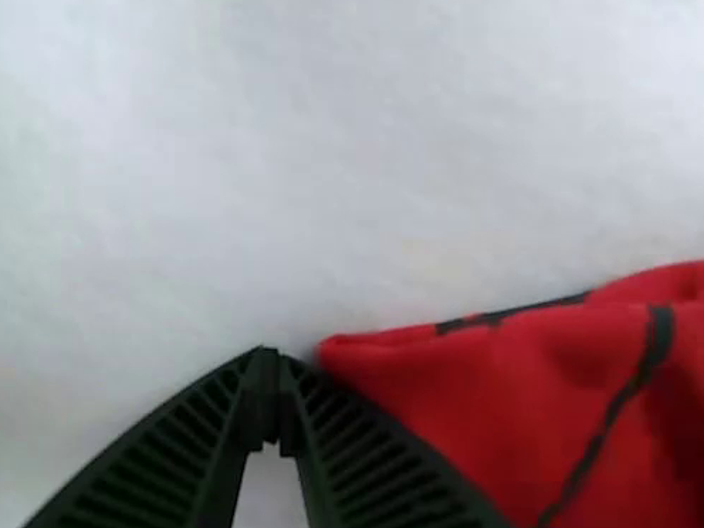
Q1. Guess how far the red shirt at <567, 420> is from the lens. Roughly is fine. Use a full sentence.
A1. Along the camera's viewing axis, the red shirt at <567, 420> is 15 cm out.

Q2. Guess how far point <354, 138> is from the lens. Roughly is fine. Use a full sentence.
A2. Along the camera's viewing axis, point <354, 138> is 15 cm out.

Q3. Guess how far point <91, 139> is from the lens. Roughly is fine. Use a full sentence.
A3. Along the camera's viewing axis, point <91, 139> is 15 cm out.

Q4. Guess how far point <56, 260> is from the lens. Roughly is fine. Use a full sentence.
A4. Along the camera's viewing axis, point <56, 260> is 15 cm out.

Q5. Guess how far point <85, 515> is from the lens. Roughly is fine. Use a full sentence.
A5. Along the camera's viewing axis, point <85, 515> is 8 cm out.

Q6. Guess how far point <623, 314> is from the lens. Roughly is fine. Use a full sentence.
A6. Along the camera's viewing axis, point <623, 314> is 14 cm out.

